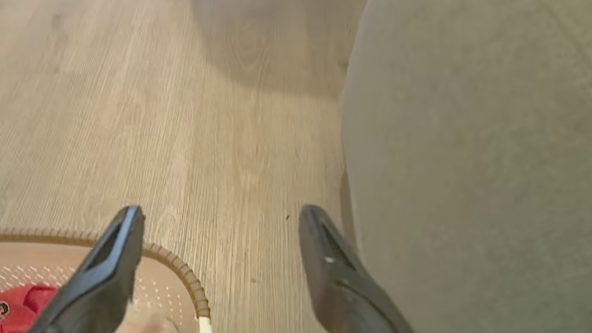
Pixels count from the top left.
**Question:** The point at x=591, y=118 is it farther from camera than the point at x=256, y=177?
**Answer:** No

**Question:** Estimate the real-world distance between the point at x=403, y=107 and the point at x=591, y=118. [centimetres]
**Answer:** 12.1

**Question:** the camera and the point at x=250, y=281 more than 100 cm apart?
**Answer:** No

**Question:** Please determine how far apart the point at x=337, y=269 and the point at x=250, y=281 are. [centimetres]
**Answer:** 37.1

**Question:** When you look at this photo, can you tell me which of the two, the point at x=403, y=107 or the point at x=257, y=251, is positioned farther away from the camera that took it?
**Answer:** point at x=257, y=251

**Question:** Please tell me the depth of the point at x=4, y=209 as seen from the camera. [centimetres]
**Answer:** 44.4

**Question:** How far from the camera would you say the point at x=337, y=269 is in centimetres?
**Answer:** 9.0

